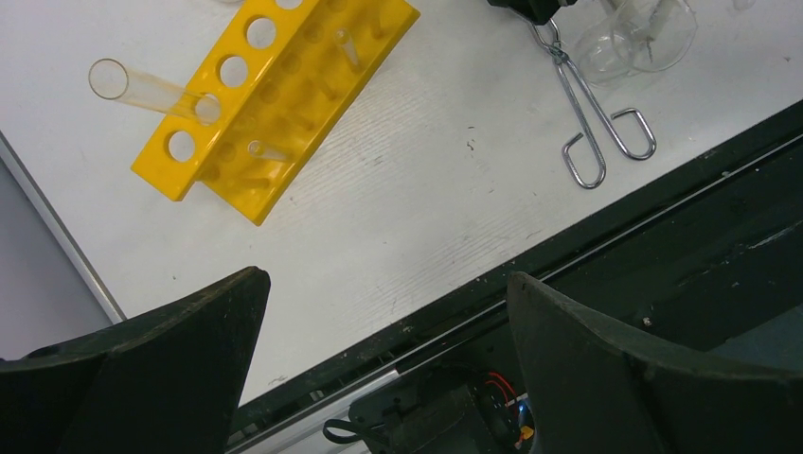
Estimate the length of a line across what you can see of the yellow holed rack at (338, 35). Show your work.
Actual size ≈ 11.4 cm
Edges: (215, 45), (329, 132)
Apparent size = √((329 − 215)² + (132 − 45)²) = 143 px
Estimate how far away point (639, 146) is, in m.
0.361
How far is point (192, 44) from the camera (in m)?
0.360
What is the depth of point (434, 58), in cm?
35.6
